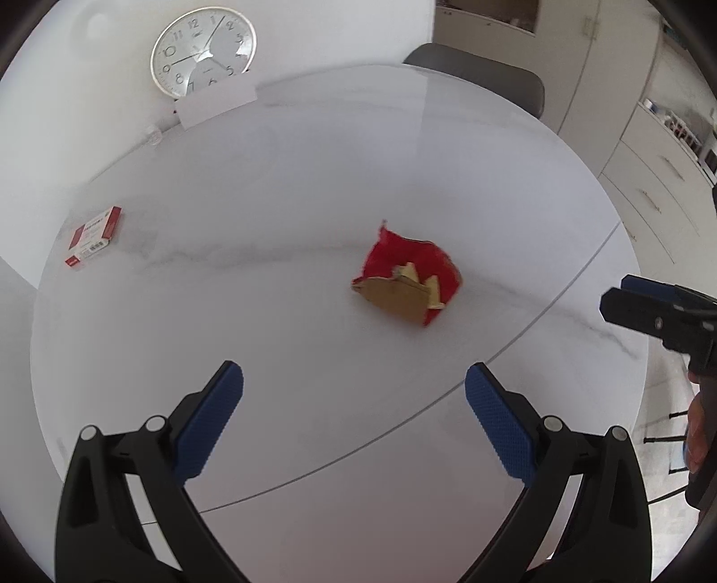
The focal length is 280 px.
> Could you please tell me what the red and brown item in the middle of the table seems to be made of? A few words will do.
Fabric or felt, it seems
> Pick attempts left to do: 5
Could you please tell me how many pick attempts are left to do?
There are 5 pick attempts left to do.
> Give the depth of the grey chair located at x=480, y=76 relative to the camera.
59 cm
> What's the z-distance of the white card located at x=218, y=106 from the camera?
47 cm
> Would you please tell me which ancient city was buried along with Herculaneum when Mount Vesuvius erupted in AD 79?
The city of Pompeii was buried along with Herculaneum.
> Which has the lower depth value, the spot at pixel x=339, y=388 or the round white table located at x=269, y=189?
the spot at pixel x=339, y=388
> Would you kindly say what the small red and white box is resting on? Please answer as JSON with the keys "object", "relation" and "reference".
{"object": "small red and white box", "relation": "on", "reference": "white table"}
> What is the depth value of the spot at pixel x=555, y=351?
24 cm
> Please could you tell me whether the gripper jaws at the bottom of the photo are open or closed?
The gripper jaws are open.
